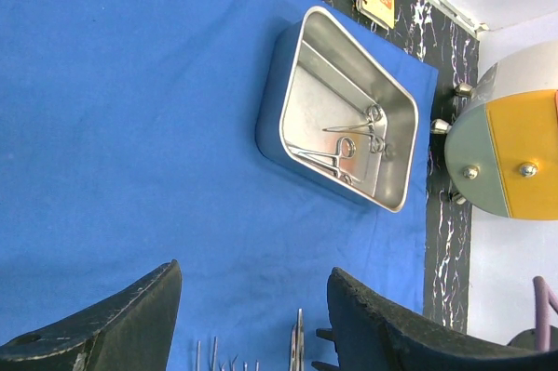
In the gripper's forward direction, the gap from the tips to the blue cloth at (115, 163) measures 13.4 centimetres.
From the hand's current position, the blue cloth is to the left.
